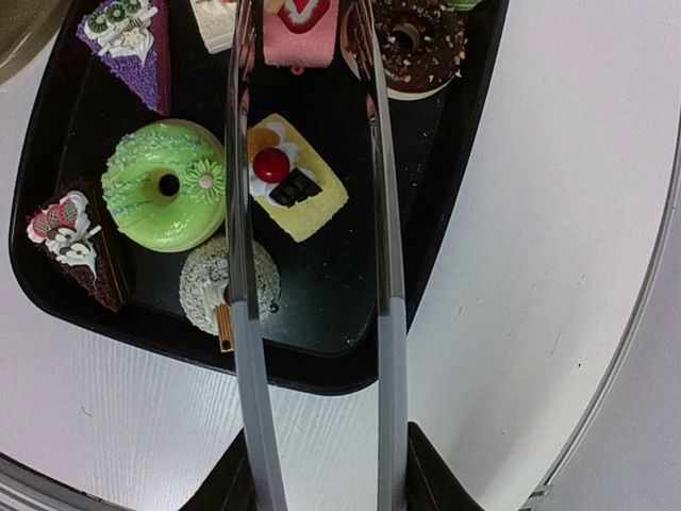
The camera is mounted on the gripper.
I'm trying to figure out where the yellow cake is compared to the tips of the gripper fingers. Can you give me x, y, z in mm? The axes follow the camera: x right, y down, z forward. -15, -80, 51
